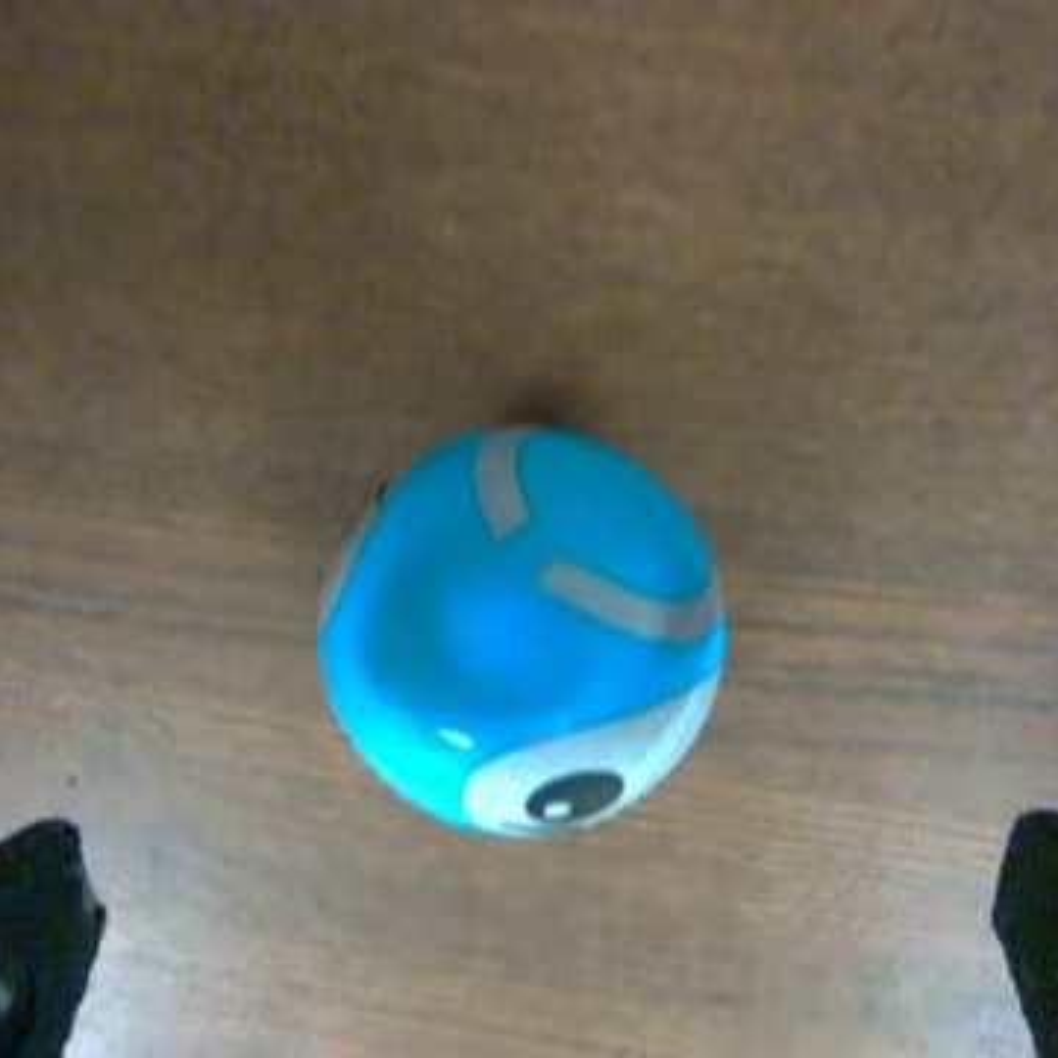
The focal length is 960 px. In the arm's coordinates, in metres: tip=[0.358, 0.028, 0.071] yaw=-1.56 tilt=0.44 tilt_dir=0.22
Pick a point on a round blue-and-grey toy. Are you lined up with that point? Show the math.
Round blue-and-grey toy: pixel (524, 627)
Spot straight below the gripper: (567, 786)
Gap right in the picture ~ -0.006 m
Gap up in the picture ~ 0.021 m
Picture right, in the arm's axes = (cos(yaw), sin(yaw)) = (cos(-1.56), sin(-1.56)) = (0.011, -1.000)
Picture up, in the arm's axes = (-sin(yaw), cos(yaw)) = (1.000, 0.011)
Move = gap right * picture right + gap up * picture up = -0.006 * (0.011, -1.000) + 0.021 * (1.000, 0.011) = (0.021, 0.006) m
Goal = tip + move = (0.358, 0.028) + (0.021, 0.006) = (0.379, 0.034) m
Distance to move = sqrt(0.021**2 + 0.006**2) = 0.022 m
Lined up (within 0.02 m)? 0.022 >= 0.02, so no
